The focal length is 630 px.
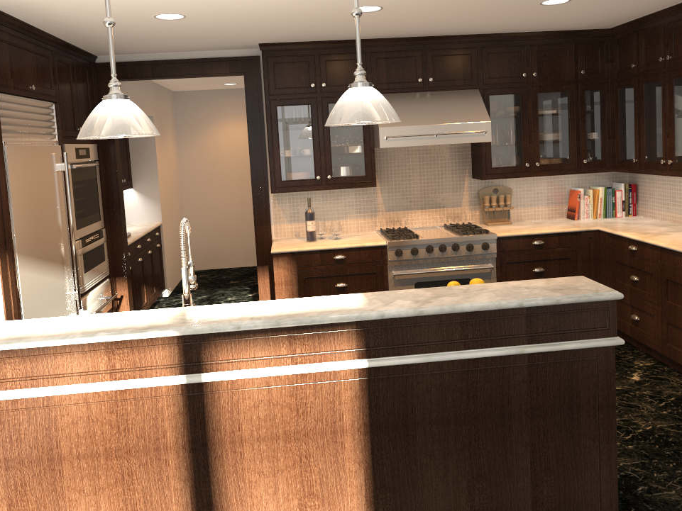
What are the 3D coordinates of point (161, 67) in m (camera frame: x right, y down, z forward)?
(-1.56, -1.63, 5.30)

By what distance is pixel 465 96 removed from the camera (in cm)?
522

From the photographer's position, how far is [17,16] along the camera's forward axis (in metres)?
3.61

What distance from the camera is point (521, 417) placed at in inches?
100

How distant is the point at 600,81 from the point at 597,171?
2.61 ft

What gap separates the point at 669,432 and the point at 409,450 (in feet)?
6.40

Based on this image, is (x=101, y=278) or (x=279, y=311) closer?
(x=279, y=311)

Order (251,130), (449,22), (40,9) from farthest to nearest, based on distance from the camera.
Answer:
(251,130) → (449,22) → (40,9)

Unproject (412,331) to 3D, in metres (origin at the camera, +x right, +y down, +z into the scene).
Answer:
(0.28, 0.29, 2.45)

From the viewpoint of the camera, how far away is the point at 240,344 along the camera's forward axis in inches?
94.4

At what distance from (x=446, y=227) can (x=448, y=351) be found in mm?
3314

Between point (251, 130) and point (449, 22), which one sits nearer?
point (449, 22)

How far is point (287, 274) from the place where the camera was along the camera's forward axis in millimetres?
5100

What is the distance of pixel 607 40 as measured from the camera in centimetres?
531

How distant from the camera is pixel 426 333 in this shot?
245cm

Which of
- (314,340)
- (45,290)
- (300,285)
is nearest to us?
(314,340)

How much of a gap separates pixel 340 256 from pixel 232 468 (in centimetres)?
277

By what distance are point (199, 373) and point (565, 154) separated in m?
4.18

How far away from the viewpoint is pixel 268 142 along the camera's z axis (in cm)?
521

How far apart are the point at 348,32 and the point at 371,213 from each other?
166 cm

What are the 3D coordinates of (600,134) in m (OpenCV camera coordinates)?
(2.29, -1.07, 5.45)

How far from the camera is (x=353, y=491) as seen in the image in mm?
2537
